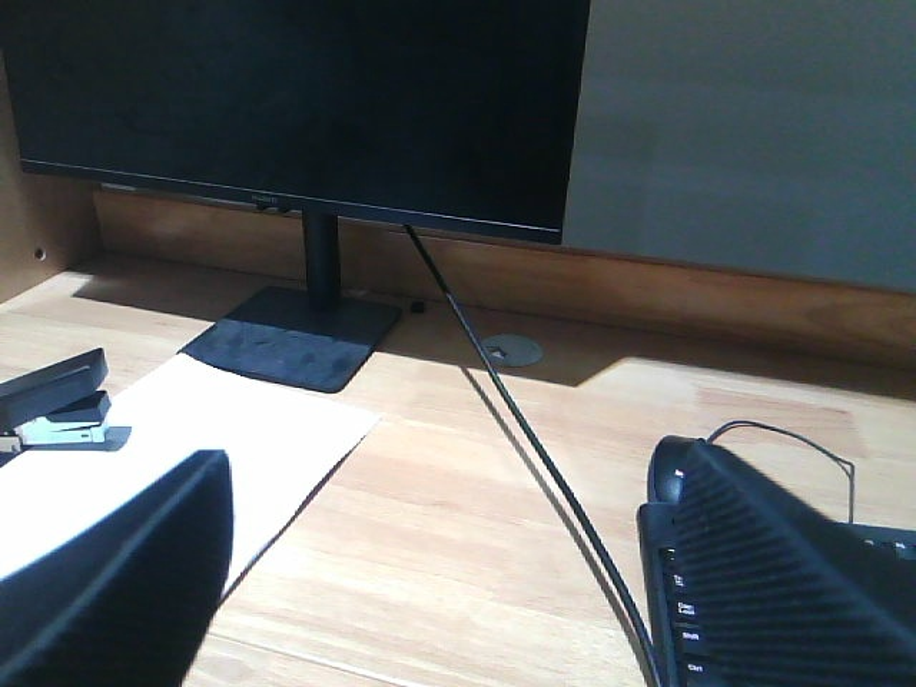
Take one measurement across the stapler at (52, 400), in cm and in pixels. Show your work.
Actual size ≈ 6.3 cm
Opposite edges: (48, 366), (58, 447)
Size in the image = √((58 - 48)² + (447 - 366)²) = 82 px
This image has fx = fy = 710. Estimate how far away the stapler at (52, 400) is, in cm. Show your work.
Distance from the camera = focal length · actual size / size in the image = 710 · 6.3 / 82 = 54.5 cm
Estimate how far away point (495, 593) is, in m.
0.453
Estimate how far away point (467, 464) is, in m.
0.568
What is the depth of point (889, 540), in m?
0.460
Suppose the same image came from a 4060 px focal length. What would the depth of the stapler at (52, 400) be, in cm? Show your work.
Distance from the camera = focal length · actual size / size in the image = 4060 · 6.3 / 82 = 311.9 cm
